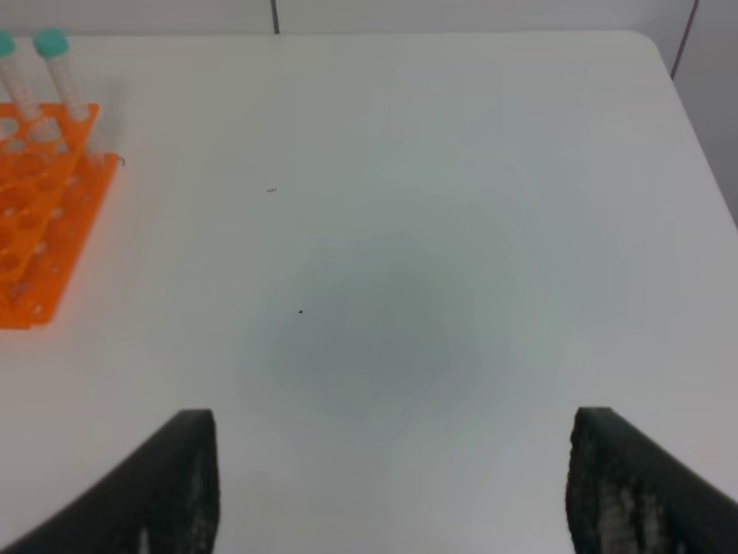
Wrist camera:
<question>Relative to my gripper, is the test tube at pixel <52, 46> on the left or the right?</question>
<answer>left</answer>
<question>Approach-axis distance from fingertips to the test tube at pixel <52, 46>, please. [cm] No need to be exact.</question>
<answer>39 cm</answer>
